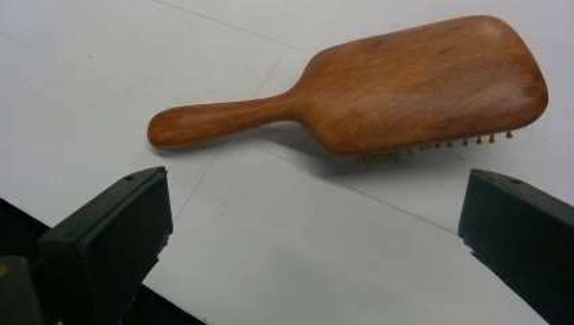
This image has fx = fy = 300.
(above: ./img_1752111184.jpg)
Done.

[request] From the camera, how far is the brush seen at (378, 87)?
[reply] I'd say 169 mm.
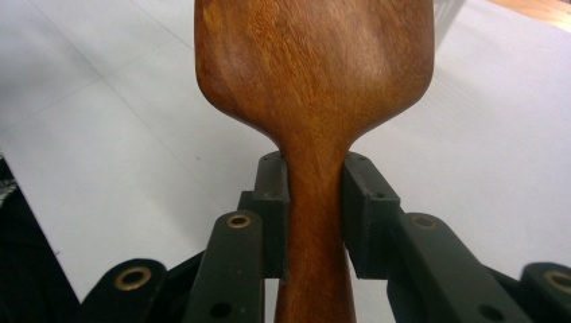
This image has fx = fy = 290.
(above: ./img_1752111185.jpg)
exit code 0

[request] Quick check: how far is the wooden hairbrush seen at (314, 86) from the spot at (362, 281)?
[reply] approx 158 mm
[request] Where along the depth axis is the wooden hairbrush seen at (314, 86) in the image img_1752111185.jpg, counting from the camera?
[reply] 81 mm, roughly.
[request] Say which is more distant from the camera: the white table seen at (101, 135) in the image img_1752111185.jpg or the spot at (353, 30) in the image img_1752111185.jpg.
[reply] The white table seen at (101, 135) in the image img_1752111185.jpg, it's more distant.
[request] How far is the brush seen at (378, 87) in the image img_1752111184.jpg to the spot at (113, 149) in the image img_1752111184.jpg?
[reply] I get 186 mm.
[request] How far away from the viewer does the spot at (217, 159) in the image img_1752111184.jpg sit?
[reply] That's 205 mm.
